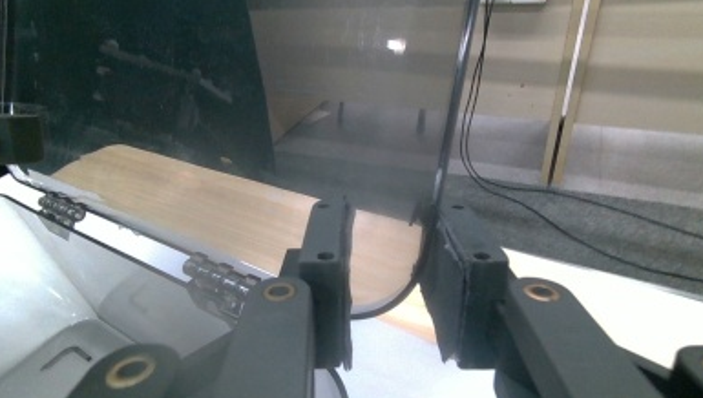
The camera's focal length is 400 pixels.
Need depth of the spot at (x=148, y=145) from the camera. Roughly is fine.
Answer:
181 millimeters
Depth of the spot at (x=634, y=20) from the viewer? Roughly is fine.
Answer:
967 millimeters
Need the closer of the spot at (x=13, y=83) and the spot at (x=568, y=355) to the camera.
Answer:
the spot at (x=568, y=355)
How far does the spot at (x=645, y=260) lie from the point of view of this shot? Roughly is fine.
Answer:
1068 millimeters
